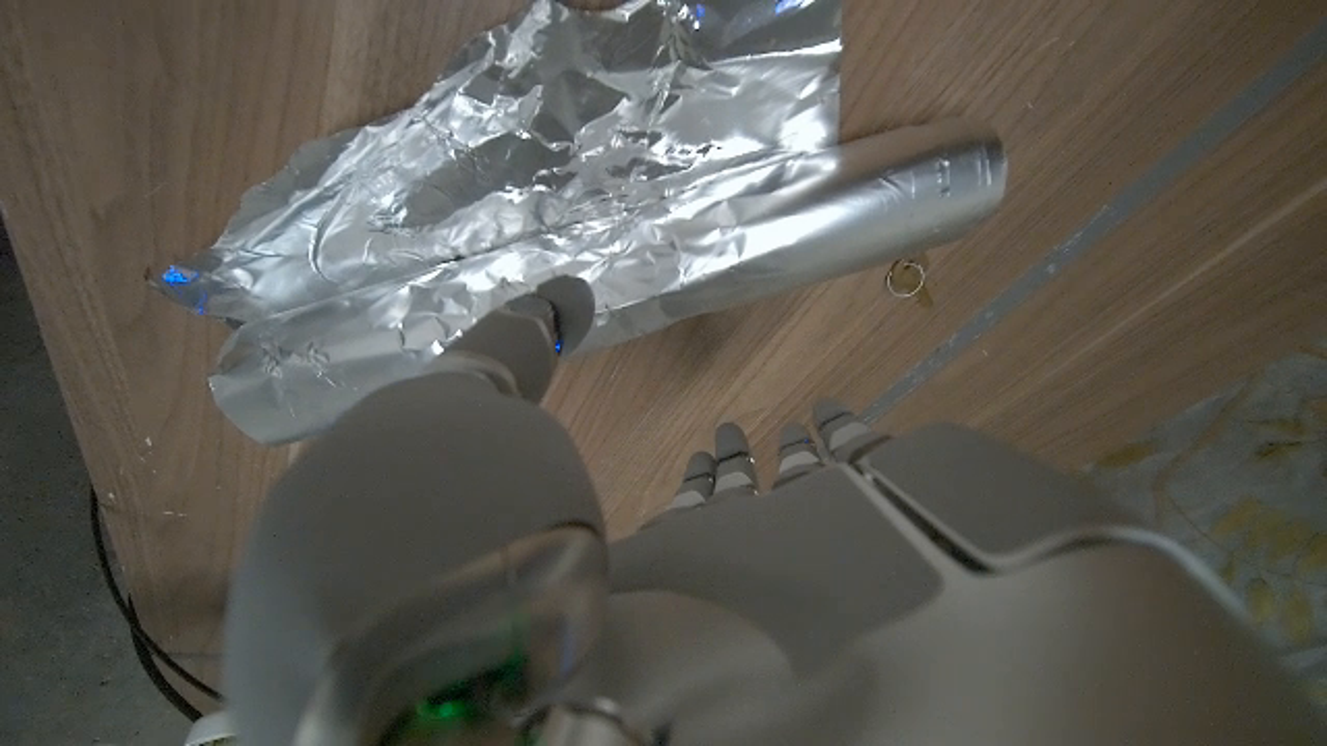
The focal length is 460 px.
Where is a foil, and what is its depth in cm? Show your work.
Location: (560, 187)
Endpoints: (170, 297), (838, 92)
Apparent size = √((838 − 170)² + (297 − 92)²) = 699 px
Physical size ≈ 31.0 cm
Depth = focal length × physical size / apparent size = 460 × 31.0 / 699 = 20.4 cm
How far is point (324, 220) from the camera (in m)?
0.200
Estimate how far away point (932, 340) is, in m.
0.303
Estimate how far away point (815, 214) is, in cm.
18.5
